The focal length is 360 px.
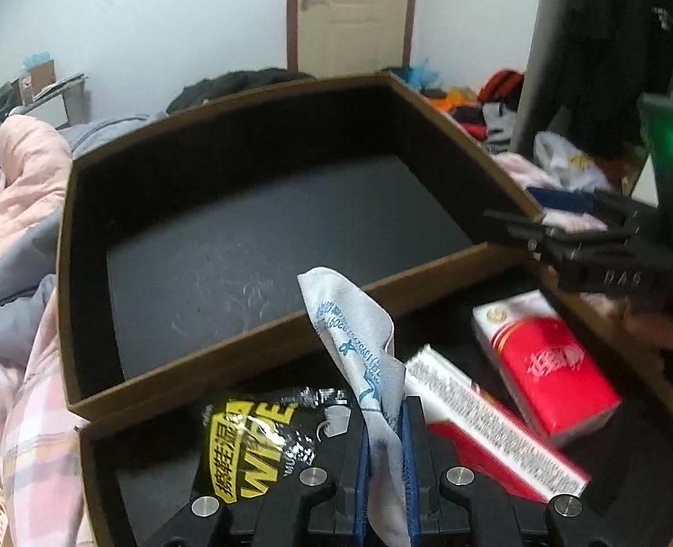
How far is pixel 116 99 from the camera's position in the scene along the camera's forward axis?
59.83 inches

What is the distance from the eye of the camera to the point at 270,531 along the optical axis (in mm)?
57

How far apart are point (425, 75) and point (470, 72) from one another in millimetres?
357

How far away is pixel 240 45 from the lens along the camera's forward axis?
171.6 cm

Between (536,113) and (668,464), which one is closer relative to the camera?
(668,464)

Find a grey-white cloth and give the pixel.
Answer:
(349, 322)

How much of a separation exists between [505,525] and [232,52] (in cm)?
223.8

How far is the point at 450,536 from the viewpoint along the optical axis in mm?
57

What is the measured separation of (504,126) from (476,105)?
0.978 ft

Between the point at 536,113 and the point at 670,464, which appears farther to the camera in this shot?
the point at 536,113

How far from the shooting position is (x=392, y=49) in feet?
7.009

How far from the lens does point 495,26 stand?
4.823 ft

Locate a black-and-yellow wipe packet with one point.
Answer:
(257, 443)

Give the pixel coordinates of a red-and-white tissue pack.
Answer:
[549, 374]

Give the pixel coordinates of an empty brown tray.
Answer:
[411,276]

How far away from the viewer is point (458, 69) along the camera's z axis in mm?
1834

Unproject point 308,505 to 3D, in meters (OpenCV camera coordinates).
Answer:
(-0.008, 0.050, 0.066)

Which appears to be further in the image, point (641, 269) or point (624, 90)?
point (624, 90)

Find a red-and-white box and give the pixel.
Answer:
[491, 432]

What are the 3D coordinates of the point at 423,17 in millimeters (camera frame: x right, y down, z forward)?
(489, -1725, 1877)

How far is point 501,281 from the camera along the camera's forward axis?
27.4 cm

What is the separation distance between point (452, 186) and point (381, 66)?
2.329 m
